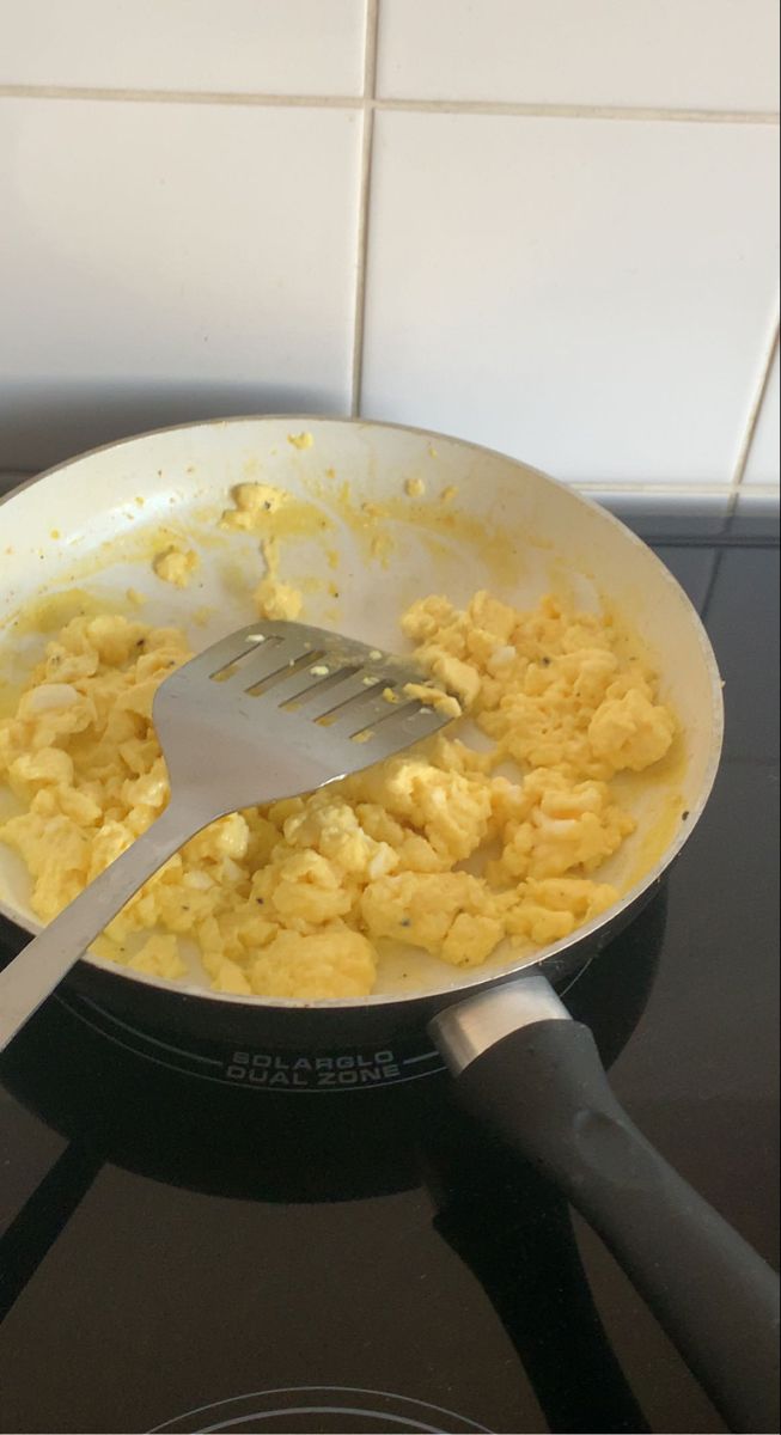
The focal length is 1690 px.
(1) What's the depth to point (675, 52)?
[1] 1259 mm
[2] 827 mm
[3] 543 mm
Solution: 3
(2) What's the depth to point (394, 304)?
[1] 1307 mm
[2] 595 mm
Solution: 2
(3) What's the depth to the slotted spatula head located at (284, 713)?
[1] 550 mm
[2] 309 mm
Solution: 1
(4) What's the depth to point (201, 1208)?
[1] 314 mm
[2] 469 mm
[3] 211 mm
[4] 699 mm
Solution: 2
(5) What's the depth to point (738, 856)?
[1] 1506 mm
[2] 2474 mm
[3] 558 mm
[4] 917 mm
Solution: 3
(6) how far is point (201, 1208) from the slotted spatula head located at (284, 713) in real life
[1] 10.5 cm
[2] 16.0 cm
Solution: 2
